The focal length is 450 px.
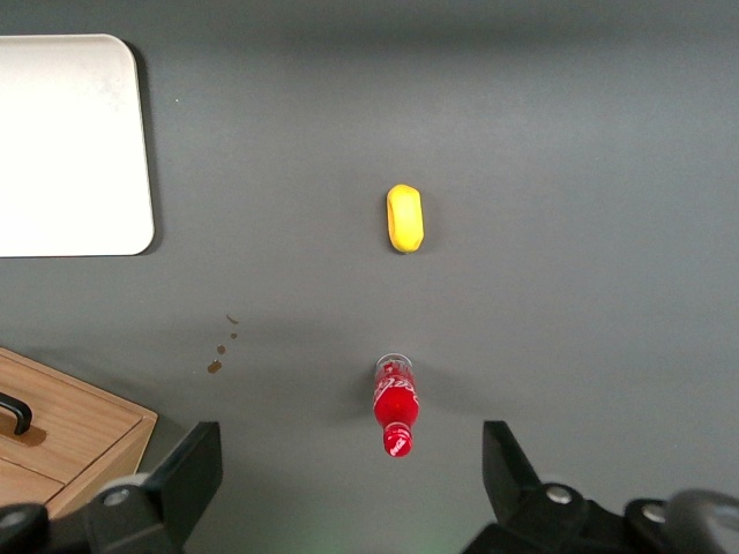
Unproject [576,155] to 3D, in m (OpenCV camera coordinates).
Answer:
(0.256, -0.155, 0.562)

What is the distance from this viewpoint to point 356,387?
62.1 cm

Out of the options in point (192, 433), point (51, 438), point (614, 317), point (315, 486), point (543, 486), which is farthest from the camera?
point (315, 486)

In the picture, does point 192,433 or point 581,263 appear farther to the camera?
point 581,263

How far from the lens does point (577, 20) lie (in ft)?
1.749

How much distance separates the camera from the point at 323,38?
53.7 cm

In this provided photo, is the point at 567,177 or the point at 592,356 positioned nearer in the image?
the point at 567,177

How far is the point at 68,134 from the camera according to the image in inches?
21.94

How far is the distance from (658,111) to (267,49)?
49.2 centimetres

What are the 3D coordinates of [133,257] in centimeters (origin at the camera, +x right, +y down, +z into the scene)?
(-32.2, -2.6, 58.9)

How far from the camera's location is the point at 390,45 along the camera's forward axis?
1.767 feet

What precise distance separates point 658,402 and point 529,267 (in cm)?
27.6

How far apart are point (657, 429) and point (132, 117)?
32.60 inches

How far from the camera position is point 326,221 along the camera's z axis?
57.8 centimetres

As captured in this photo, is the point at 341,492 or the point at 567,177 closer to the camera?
the point at 567,177

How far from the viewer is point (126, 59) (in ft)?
1.771

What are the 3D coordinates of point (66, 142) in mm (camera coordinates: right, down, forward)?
(-392, -171, 559)

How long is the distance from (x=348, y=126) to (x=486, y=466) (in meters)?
0.493

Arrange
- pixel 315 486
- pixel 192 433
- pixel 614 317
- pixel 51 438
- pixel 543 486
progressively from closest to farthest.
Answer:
pixel 543 486 < pixel 192 433 < pixel 51 438 < pixel 614 317 < pixel 315 486

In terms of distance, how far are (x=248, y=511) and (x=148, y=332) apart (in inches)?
11.98

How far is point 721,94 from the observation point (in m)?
0.548

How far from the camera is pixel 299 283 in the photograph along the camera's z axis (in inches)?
23.37

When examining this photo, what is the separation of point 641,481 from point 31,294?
2.961ft
